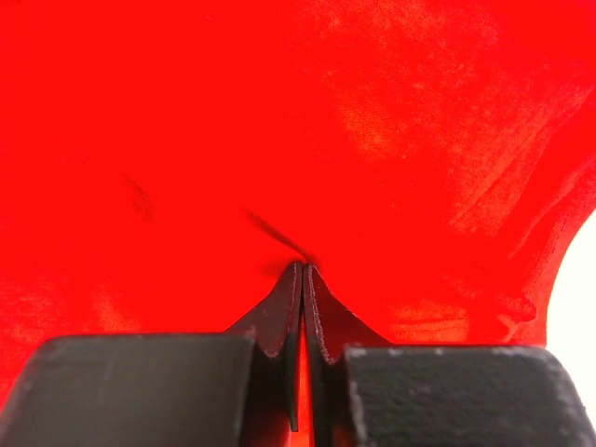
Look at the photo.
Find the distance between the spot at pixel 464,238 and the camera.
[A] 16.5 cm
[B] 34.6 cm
[A]

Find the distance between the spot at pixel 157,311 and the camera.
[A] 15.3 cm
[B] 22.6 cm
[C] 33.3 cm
[A]

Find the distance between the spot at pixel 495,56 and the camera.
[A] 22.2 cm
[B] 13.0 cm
[B]

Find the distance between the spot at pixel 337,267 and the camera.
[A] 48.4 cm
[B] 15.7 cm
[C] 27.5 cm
[B]

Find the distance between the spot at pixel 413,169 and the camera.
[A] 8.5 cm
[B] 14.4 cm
[B]

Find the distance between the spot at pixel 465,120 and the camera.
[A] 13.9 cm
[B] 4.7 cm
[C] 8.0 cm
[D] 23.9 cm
[A]

